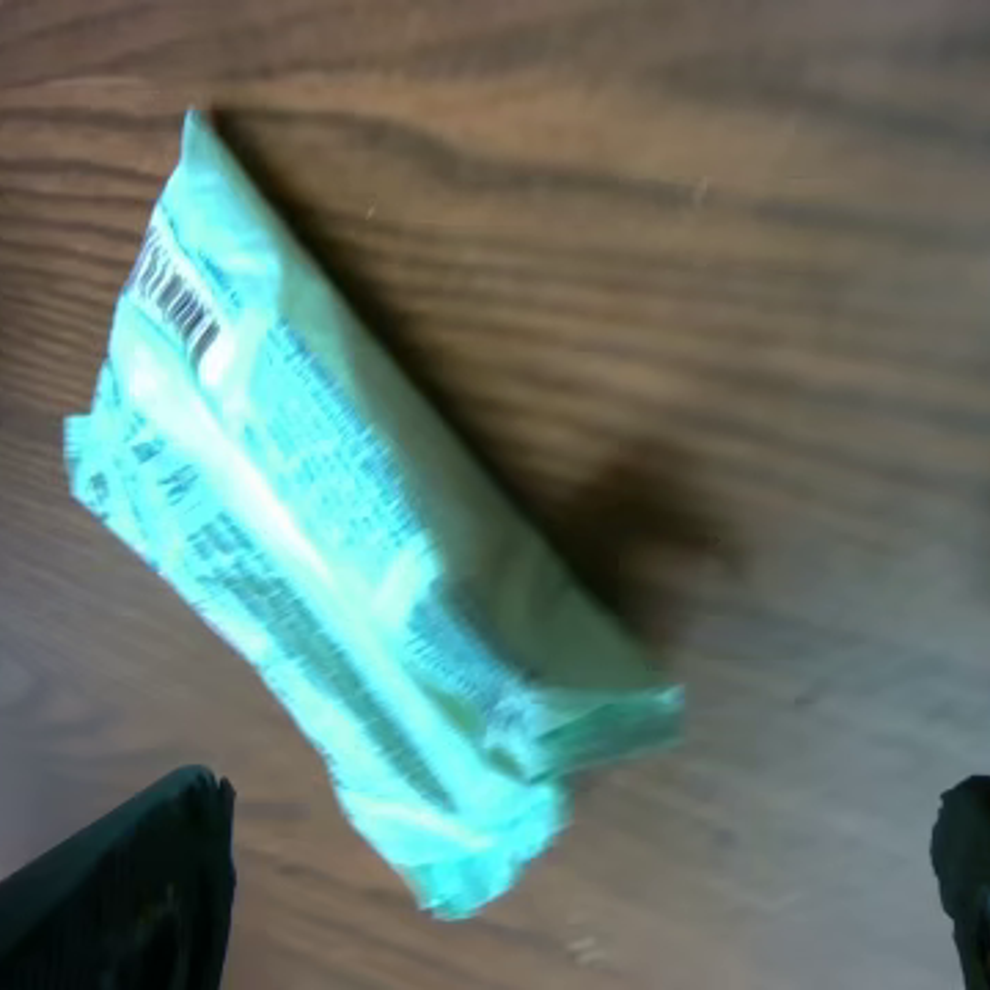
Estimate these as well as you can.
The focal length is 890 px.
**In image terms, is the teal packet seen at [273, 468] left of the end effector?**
Yep.

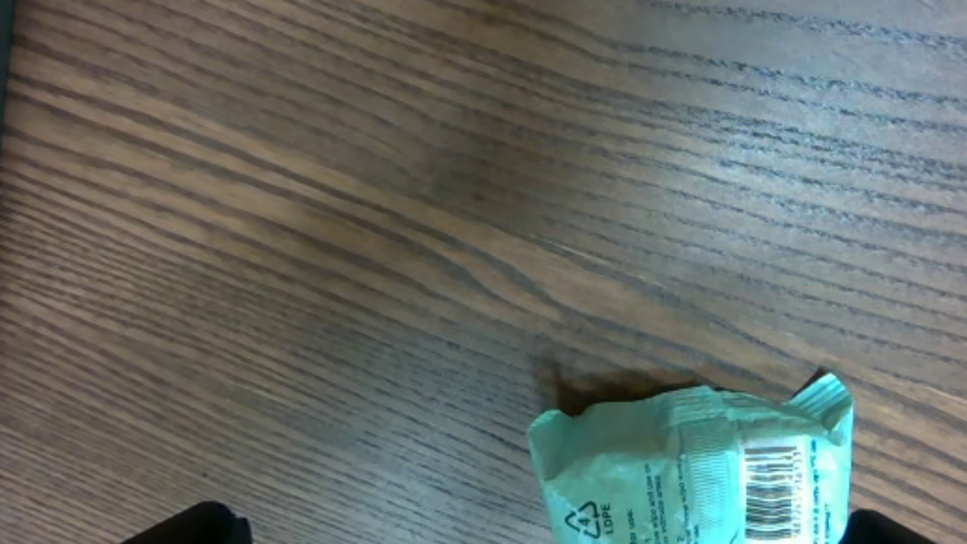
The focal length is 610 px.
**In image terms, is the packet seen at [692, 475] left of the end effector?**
Nope.

